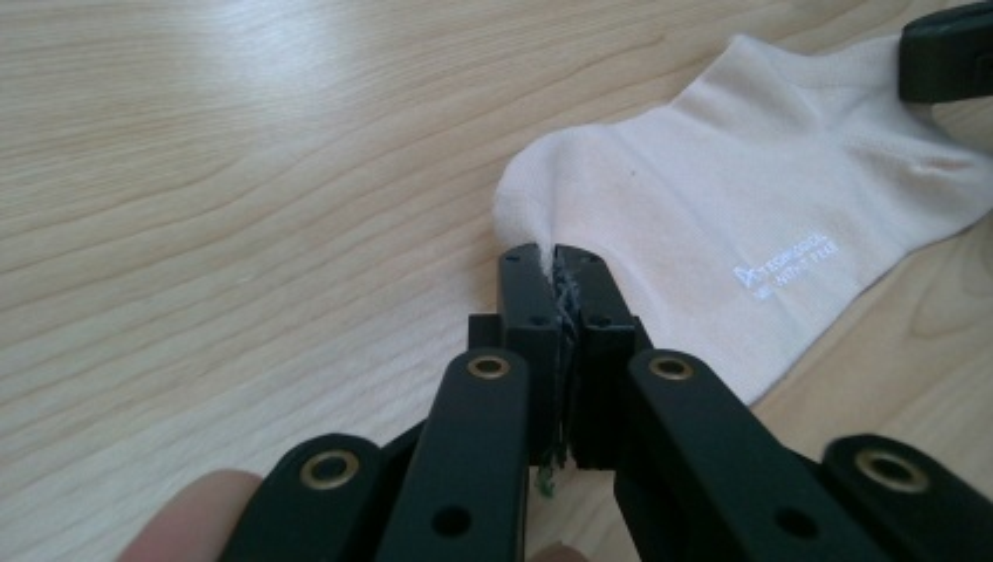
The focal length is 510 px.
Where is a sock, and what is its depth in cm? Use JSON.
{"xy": [750, 200], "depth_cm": 14.9}
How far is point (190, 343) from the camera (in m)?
0.105
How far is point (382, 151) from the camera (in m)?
0.140
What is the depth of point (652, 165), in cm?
14.6
